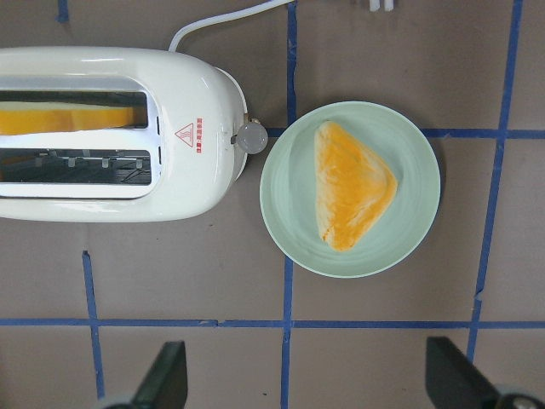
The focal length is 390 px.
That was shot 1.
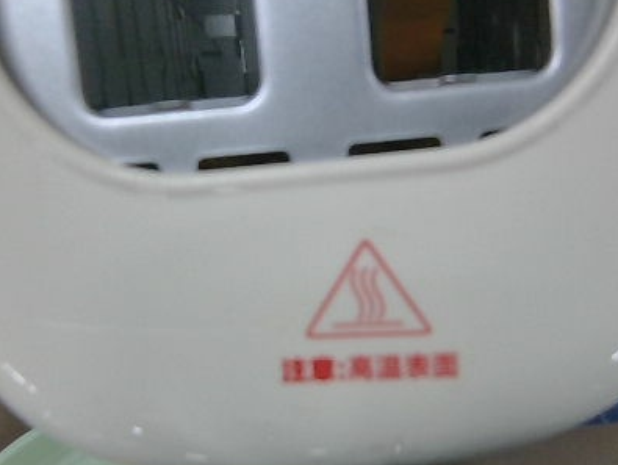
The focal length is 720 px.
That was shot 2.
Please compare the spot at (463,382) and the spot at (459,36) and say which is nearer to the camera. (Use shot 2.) the spot at (463,382)
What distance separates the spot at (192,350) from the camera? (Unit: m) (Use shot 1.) 0.510 meters
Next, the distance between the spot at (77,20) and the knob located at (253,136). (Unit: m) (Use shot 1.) 0.267 meters
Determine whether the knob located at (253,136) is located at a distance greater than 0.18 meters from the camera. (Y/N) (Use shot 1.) Y
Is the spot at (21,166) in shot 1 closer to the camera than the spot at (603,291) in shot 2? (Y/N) N
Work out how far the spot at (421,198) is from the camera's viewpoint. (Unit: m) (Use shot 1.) 0.450 meters
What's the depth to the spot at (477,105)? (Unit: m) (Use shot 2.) 0.104 meters
